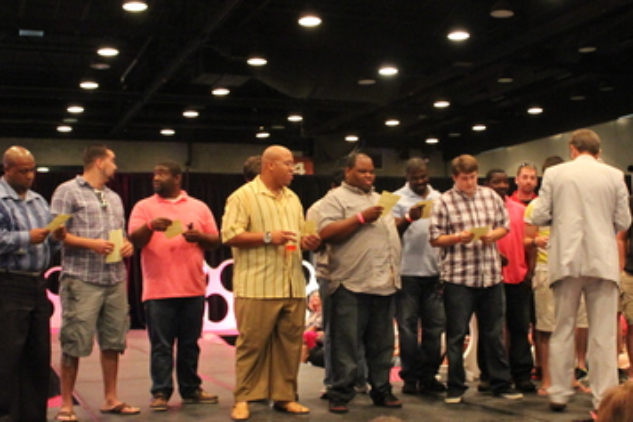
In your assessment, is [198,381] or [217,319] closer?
[198,381]

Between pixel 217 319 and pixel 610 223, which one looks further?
pixel 217 319

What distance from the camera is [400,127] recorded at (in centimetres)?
1825

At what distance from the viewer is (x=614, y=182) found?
4424 mm

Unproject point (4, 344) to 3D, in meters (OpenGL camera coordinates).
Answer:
(-1.46, -0.63, -4.18)

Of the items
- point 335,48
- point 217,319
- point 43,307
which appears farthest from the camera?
point 335,48

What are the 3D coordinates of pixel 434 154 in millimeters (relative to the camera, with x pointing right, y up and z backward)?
(2891, 1388, -21309)

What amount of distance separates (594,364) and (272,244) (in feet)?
5.77

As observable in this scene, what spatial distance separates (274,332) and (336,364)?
376 millimetres

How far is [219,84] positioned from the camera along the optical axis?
14.2m

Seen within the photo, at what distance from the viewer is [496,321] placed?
4953mm

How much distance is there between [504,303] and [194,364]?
71.7 inches

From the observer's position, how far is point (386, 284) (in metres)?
4.68

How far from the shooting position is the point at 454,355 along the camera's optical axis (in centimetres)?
494

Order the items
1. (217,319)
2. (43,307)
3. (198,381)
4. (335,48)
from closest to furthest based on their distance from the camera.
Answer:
(43,307), (198,381), (217,319), (335,48)

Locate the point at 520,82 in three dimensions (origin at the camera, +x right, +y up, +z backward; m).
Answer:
(3.38, 2.13, -14.43)

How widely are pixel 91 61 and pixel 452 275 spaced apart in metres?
10.2

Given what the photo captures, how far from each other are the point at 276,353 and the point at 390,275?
73 centimetres

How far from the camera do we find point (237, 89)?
1556 centimetres

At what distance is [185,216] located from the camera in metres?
4.99

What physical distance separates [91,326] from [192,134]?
1511 centimetres

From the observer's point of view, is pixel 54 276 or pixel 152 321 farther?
pixel 54 276

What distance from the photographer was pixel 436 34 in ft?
41.2
